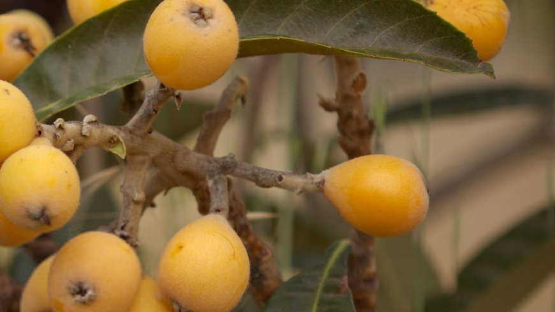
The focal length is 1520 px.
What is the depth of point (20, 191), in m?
0.506
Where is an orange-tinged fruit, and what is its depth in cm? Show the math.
Pixel: (378, 193)
Endpoints: (324, 178), (428, 208)
Size in the image = √((428 − 324)² + (208 − 178)²) = 108 px
Actual size ≈ 3.9 cm
Distance = focal length × actual size / size in the image = 1520 × 3.9 / 108 = 54.9 cm
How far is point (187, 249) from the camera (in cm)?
52.8
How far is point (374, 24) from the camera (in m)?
0.542
